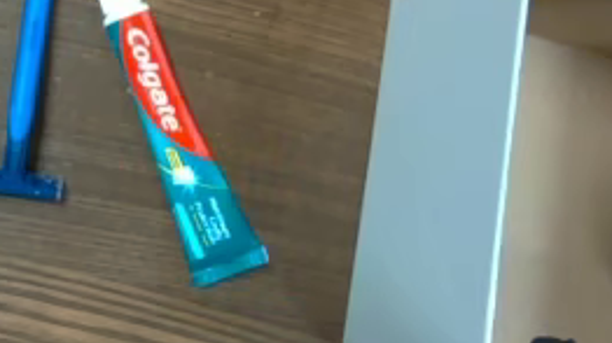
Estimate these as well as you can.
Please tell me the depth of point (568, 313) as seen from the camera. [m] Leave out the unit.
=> 0.412
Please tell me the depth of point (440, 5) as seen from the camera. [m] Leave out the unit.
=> 0.341
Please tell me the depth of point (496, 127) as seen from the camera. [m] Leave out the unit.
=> 0.288
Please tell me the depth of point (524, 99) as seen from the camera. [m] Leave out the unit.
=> 0.409
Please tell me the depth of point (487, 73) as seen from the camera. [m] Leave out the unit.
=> 0.299
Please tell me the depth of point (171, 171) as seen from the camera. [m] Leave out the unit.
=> 0.325
